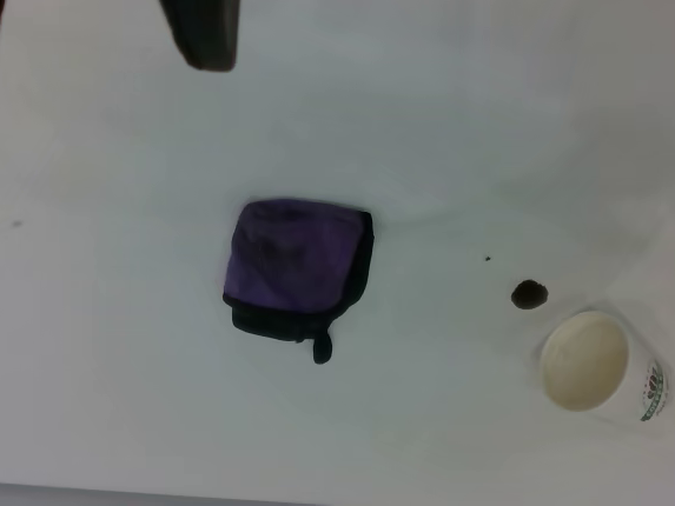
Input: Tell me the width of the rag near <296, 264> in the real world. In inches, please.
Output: 4.4 inches
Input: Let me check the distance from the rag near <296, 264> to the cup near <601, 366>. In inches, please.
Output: 10.9 inches
